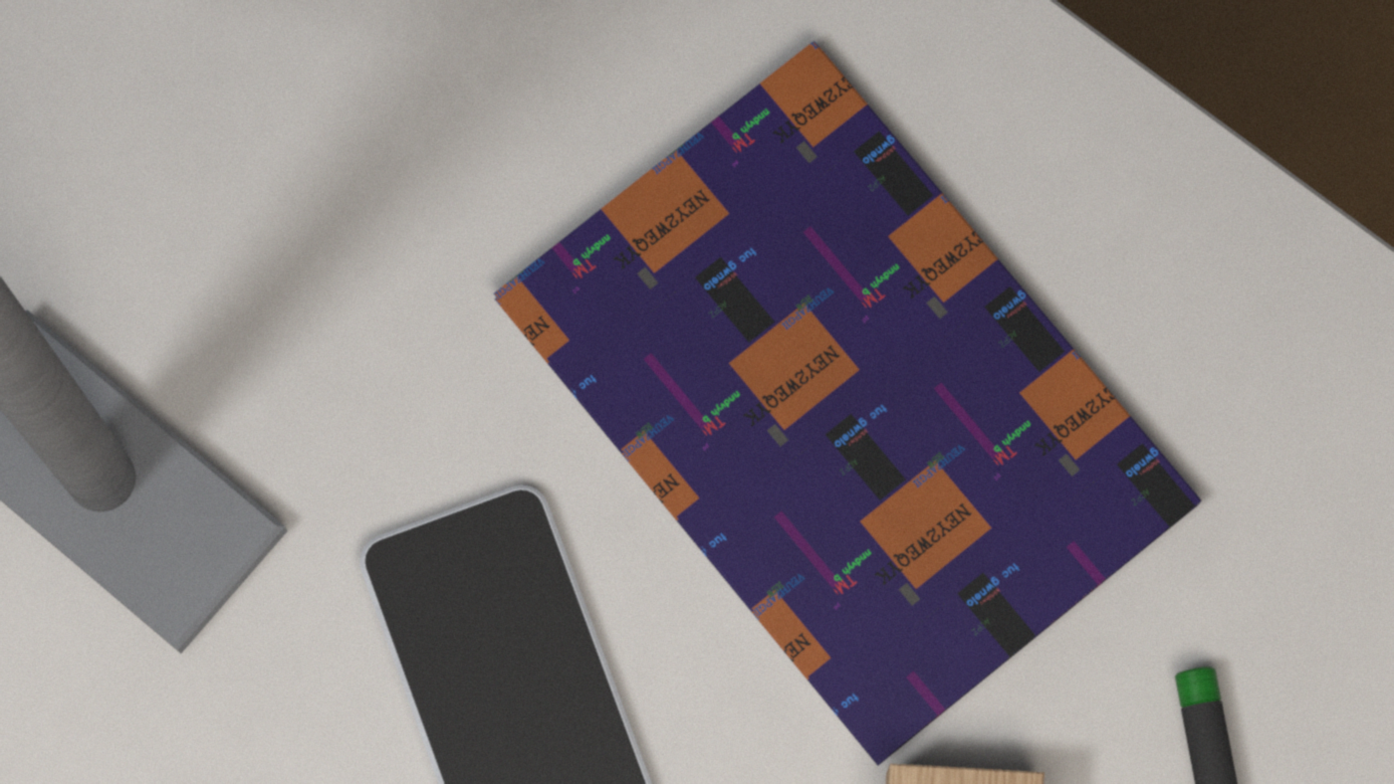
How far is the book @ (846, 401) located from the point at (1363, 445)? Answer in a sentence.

I'd say 0.19 m.

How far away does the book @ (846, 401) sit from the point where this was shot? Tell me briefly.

Roughly 1.72 m from the viewpoint.

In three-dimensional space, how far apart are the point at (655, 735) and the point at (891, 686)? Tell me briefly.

Roughly 0.09 m in a straight line.

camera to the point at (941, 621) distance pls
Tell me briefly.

Maybe 1.70 m.

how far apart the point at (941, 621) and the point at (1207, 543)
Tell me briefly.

approx 0.10 m

